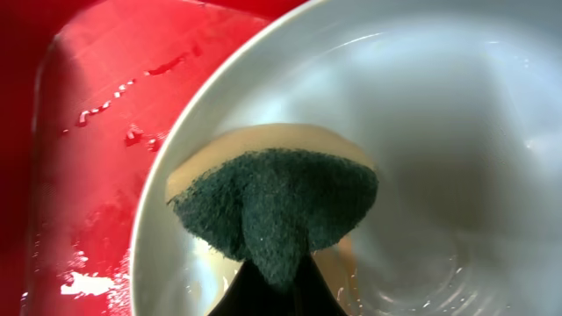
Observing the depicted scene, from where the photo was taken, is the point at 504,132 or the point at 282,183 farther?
the point at 504,132

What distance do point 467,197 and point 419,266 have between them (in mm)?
31

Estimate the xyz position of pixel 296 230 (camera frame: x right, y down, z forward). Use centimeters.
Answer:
(0.4, 1.9, 7.7)

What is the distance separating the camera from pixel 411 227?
101 millimetres

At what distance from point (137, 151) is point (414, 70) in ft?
0.306

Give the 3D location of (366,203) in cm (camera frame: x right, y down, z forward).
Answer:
(2.5, 1.3, 8.3)

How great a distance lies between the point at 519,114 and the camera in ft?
0.309

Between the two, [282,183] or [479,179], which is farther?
[479,179]

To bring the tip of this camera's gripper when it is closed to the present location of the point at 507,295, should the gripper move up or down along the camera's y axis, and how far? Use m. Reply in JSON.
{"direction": "down", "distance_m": 0.019}

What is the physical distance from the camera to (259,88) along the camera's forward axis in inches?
3.39

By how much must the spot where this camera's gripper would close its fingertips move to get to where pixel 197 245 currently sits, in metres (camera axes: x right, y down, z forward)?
(-0.027, -0.005, -0.001)

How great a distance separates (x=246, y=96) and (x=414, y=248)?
8.0 cm

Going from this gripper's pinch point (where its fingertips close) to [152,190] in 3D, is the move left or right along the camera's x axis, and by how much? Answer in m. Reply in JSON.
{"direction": "left", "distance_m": 0.038}

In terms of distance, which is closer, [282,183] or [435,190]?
[282,183]

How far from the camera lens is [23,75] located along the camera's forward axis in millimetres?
84

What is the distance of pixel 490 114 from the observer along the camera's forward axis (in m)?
0.094

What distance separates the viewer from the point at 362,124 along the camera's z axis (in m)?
0.092

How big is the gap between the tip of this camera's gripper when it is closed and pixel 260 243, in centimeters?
2.2

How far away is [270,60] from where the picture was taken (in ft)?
0.273

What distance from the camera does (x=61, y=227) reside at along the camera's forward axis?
0.095 metres

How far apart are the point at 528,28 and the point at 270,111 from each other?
82 mm

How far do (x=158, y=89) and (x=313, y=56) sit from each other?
0.166 feet

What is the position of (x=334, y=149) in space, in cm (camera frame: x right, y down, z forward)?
(1.6, -0.3, 8.4)

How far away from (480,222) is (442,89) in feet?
0.170

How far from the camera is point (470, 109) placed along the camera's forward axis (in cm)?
9.4
